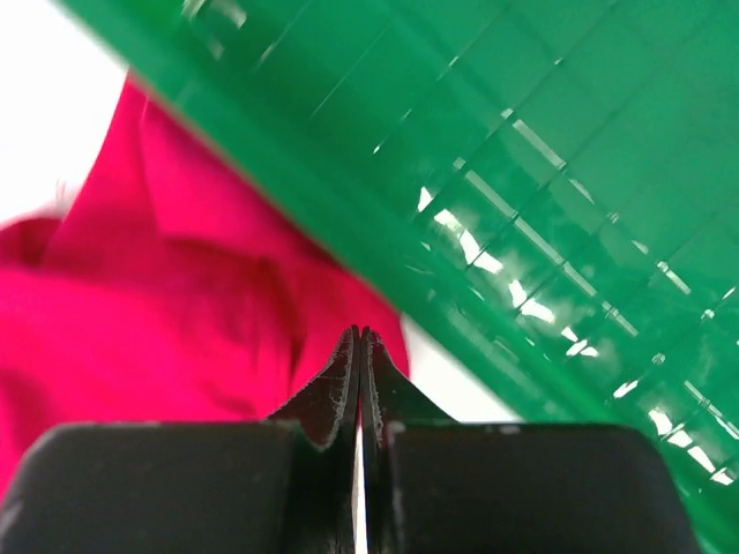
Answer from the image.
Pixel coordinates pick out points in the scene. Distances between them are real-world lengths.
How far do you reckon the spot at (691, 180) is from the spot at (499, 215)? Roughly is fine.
roughly 3in
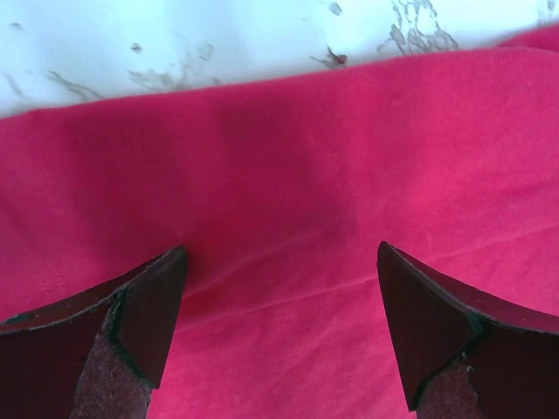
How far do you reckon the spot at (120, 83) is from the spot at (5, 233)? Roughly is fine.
roughly 3in
